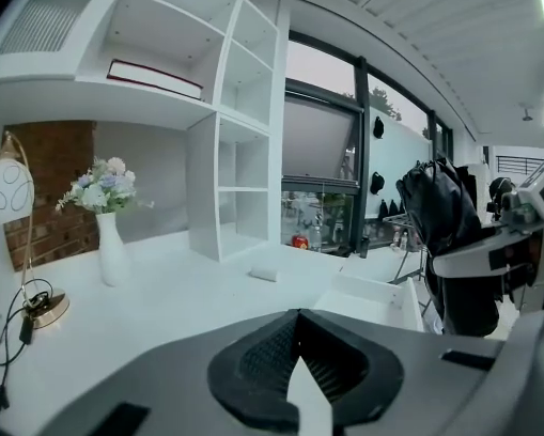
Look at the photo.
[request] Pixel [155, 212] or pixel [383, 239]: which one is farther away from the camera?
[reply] Pixel [383, 239].
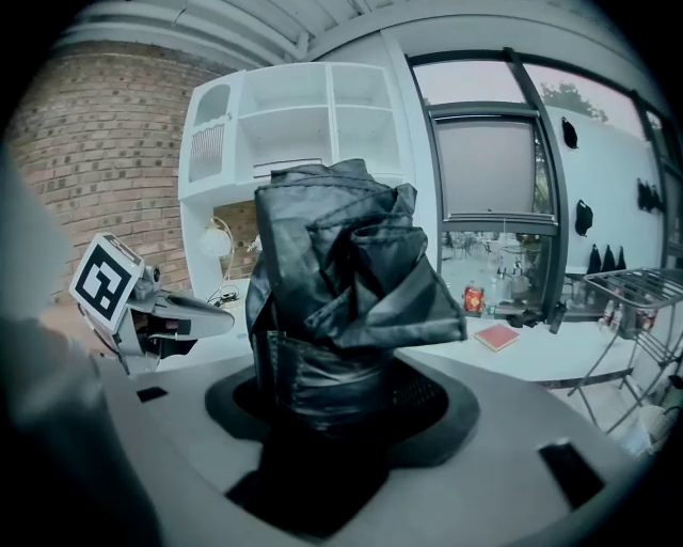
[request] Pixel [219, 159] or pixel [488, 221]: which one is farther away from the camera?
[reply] Pixel [488, 221].
